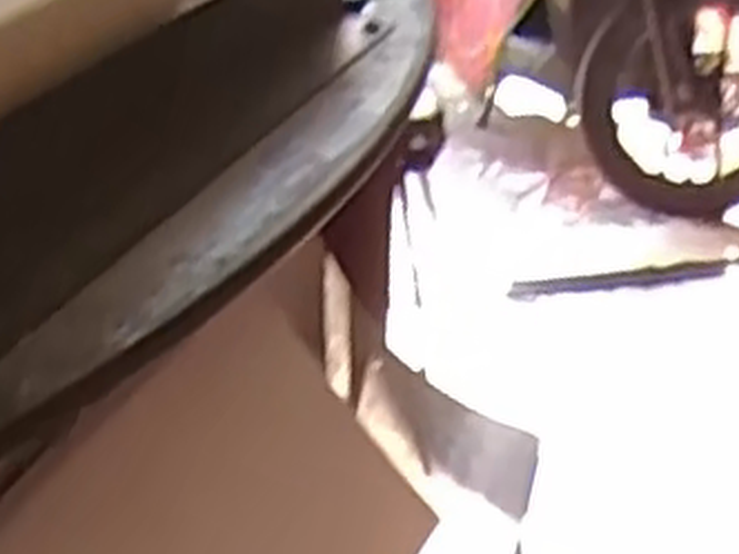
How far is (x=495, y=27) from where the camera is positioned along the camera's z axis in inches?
96.98

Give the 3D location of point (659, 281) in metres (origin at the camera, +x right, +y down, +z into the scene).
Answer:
(0.444, 0.007, 2.004)

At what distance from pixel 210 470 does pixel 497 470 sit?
26.9 centimetres

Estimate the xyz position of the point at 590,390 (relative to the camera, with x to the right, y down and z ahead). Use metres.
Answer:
(0.340, 0.175, 2.005)

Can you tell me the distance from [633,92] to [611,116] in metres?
0.115

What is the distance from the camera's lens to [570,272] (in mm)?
2116

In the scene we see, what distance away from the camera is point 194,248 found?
1.323ft

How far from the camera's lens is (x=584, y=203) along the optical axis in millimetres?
2340

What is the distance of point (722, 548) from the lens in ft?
5.876

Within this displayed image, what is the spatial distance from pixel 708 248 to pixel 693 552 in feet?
1.631

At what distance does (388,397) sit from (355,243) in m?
0.100

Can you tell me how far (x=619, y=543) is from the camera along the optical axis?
1.883m

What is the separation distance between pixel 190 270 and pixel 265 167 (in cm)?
8.0

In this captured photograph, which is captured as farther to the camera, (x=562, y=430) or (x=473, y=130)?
(x=473, y=130)

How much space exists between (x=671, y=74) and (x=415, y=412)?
1540 millimetres

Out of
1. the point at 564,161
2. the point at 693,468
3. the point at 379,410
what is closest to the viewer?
the point at 379,410

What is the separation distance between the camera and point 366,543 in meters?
0.548

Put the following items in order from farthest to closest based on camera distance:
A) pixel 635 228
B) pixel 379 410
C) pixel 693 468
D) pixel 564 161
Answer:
pixel 564 161
pixel 635 228
pixel 693 468
pixel 379 410

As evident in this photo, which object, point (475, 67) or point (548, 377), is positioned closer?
point (548, 377)

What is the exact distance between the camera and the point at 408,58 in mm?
545

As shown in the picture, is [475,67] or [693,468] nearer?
[693,468]

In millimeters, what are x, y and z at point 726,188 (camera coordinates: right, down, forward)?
(619, -155, 2283)

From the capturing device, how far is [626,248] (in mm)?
2117
